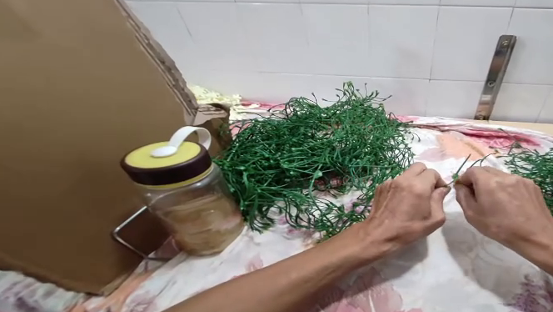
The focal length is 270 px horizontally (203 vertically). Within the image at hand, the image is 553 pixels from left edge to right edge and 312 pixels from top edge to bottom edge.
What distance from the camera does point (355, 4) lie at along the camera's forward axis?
1.723 feet

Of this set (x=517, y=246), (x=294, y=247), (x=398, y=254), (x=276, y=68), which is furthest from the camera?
(x=276, y=68)

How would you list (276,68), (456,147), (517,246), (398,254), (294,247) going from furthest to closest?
(276,68)
(456,147)
(294,247)
(398,254)
(517,246)

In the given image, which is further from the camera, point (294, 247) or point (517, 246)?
point (294, 247)

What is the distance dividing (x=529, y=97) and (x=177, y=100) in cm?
71.5

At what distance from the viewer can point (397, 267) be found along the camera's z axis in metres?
0.299

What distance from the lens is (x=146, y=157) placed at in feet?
1.042

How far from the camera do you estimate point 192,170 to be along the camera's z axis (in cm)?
32.0

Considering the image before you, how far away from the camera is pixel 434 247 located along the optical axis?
0.994 feet

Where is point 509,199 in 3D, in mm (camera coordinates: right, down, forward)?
(217, 60, 202)

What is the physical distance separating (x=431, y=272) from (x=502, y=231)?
0.118 meters

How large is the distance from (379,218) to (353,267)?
0.211ft

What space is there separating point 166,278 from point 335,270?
0.217 metres

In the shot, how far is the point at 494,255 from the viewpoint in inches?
10.29

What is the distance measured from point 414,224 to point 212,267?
0.255 meters

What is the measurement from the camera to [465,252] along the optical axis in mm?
280

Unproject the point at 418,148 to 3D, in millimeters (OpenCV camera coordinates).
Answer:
(275, -18, 489)

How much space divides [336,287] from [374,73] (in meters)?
0.581

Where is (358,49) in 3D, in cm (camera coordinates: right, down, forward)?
(17.8, -32.4, 59.3)

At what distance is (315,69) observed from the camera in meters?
0.688

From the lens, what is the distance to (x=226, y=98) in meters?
0.856

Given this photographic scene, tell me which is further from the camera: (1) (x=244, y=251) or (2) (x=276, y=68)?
(2) (x=276, y=68)
